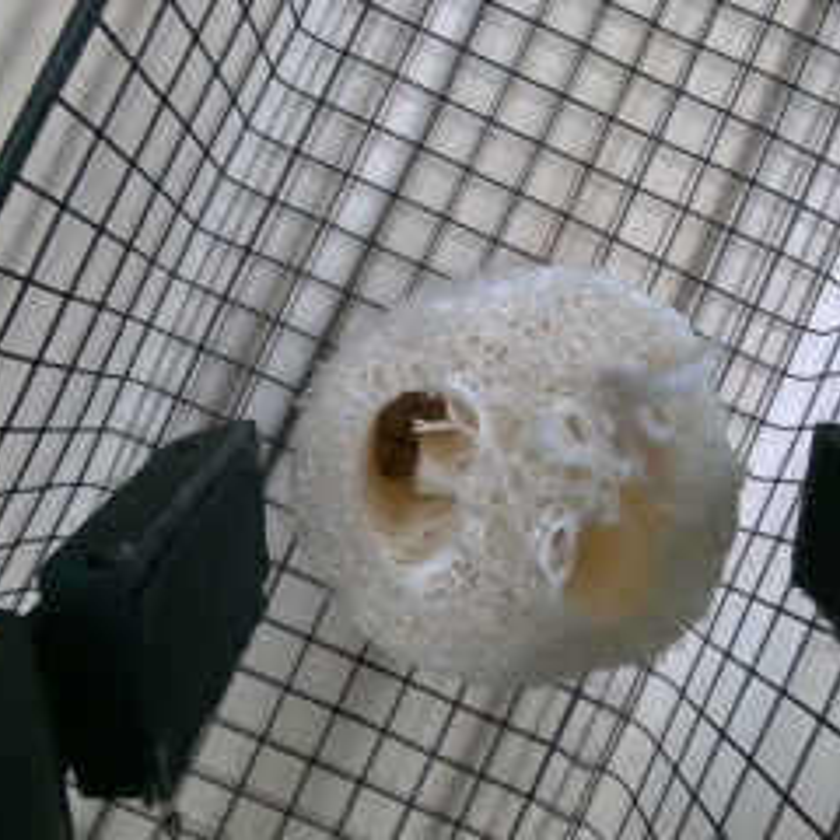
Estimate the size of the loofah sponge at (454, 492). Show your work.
Real size: about 5.7 cm
Edges: (300, 526), (724, 434)
Size in the image = sqrt((724 - 300)^2 + (526 - 434)^2) = 434 px
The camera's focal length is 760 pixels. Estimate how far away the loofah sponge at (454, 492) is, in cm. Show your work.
Distance = focal length * real size / size in the image = 760 * 5.7 / 434 = 10.0 cm
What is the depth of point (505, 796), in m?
0.180
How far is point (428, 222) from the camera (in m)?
0.182
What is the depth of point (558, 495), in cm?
10.1
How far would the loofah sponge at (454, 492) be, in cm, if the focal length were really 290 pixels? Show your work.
Distance = focal length * real size / size in the image = 290 * 5.7 / 434 = 3.8 cm
